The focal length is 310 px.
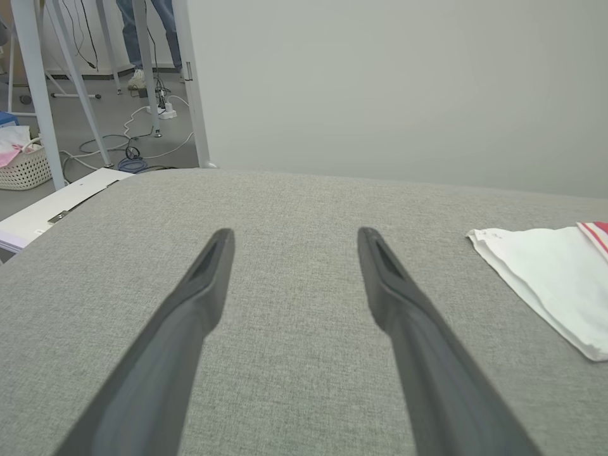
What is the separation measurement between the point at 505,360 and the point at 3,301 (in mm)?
376

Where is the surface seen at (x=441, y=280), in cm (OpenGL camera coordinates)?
(10.8, -4.1, -25.3)

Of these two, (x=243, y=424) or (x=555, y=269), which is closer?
(x=243, y=424)

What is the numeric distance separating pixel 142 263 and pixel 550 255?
0.357m

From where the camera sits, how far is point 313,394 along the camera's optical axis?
0.181m

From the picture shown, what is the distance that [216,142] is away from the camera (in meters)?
0.671

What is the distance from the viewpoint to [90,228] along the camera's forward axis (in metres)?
0.313

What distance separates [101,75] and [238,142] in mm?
2420

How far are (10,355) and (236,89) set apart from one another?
54.5 centimetres

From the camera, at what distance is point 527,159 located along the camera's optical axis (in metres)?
0.608

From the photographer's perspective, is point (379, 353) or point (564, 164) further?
point (564, 164)

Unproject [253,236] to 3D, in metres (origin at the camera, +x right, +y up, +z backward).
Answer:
(-0.049, -0.008, -0.290)

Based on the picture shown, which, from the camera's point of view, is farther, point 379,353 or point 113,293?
point 113,293

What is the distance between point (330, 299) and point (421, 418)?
0.170m

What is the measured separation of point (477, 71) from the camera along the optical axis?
0.528 meters

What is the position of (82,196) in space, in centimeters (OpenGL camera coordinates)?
(-54.0, 7.6, -70.5)

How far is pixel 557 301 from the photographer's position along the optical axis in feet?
0.778

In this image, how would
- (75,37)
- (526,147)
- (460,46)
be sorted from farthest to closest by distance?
(75,37)
(526,147)
(460,46)

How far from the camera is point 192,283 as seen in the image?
0.081m

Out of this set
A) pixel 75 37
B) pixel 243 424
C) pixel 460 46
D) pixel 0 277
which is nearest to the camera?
pixel 243 424

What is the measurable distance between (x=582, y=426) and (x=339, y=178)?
0.317 meters

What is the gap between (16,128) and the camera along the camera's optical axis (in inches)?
42.97

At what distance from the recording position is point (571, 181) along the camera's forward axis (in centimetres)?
62.4
